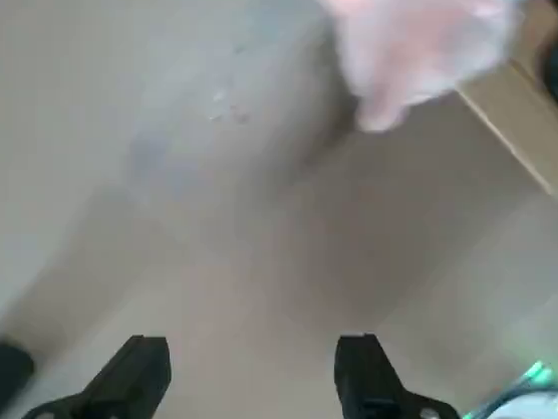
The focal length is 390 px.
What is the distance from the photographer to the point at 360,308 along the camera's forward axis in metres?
0.51

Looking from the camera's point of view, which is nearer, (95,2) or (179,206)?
(95,2)

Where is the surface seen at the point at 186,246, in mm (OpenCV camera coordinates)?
(-114, 46, 477)

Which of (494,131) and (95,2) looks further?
(494,131)

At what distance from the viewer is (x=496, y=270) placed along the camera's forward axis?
0.50 m

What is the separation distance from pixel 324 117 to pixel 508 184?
9.29 inches

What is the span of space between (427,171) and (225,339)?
339 mm

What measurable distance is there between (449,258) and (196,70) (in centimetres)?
37.6

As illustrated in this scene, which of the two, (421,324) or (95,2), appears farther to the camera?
(421,324)

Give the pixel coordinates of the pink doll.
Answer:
(420, 53)

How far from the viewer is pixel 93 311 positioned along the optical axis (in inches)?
19.96

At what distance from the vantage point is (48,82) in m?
0.41

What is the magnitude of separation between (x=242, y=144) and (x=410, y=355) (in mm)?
375

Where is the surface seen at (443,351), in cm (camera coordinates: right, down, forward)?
(23.3, 20.1, 53.9)

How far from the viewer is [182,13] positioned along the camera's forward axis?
392 millimetres

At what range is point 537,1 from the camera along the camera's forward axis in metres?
0.19

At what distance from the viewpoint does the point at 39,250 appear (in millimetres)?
476

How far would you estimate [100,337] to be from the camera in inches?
20.51
